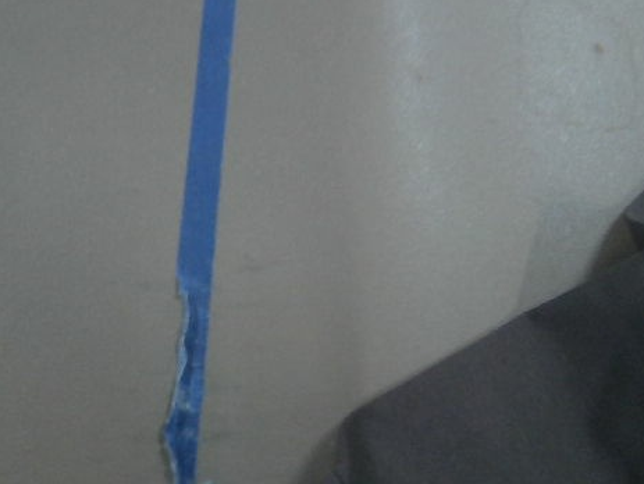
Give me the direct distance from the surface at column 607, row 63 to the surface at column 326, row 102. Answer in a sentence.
The distance separating the surface at column 607, row 63 and the surface at column 326, row 102 is roughly 0.092 metres.
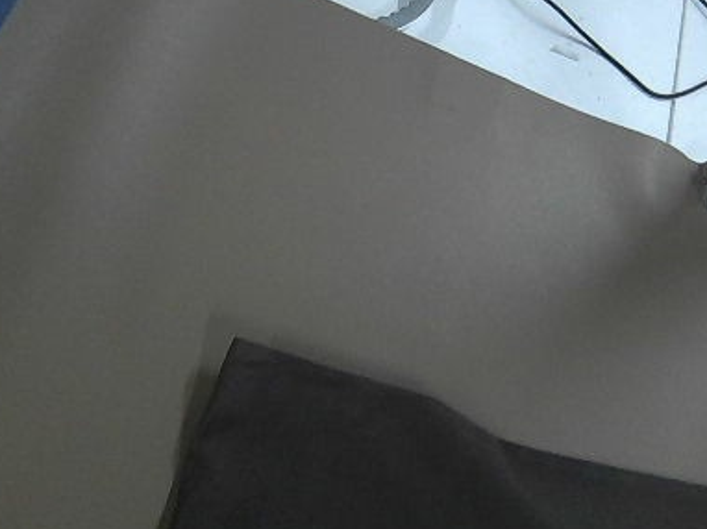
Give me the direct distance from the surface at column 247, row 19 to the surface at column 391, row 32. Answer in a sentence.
The distance separating the surface at column 247, row 19 and the surface at column 391, row 32 is roughly 0.077 metres.
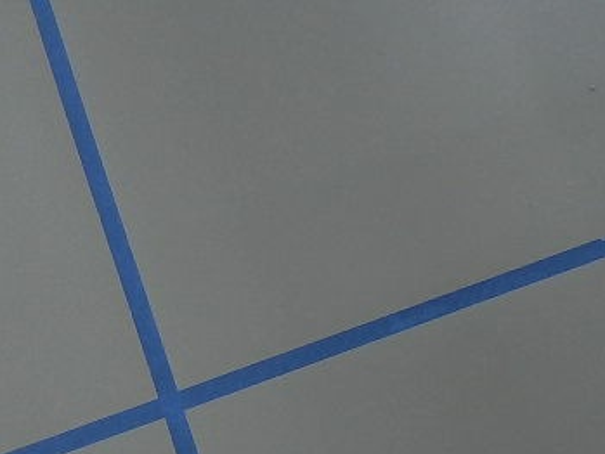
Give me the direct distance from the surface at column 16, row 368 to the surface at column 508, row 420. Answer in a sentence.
The distance separating the surface at column 16, row 368 and the surface at column 508, row 420 is roughly 0.247 metres.
